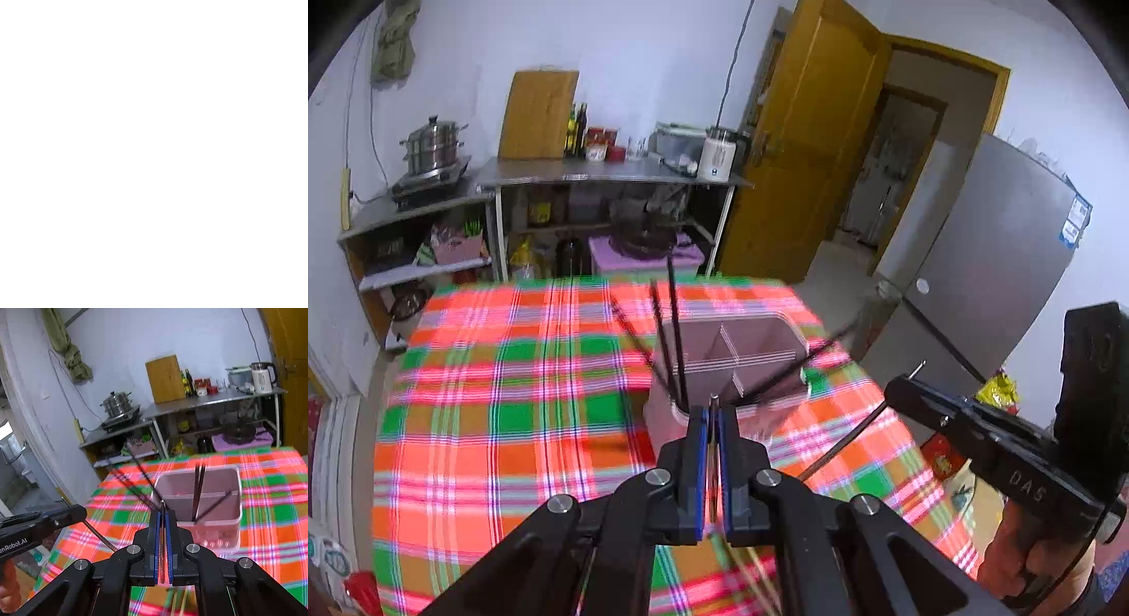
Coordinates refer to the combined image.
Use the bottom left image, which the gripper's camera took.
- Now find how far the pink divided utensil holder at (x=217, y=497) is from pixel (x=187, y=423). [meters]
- 1.401 m
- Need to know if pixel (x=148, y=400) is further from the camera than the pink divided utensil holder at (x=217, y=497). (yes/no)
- yes
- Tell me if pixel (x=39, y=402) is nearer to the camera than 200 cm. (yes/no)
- yes
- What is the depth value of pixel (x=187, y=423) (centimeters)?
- 157.5 cm
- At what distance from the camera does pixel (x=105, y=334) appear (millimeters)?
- 1329 mm
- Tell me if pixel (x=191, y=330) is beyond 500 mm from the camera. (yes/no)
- yes
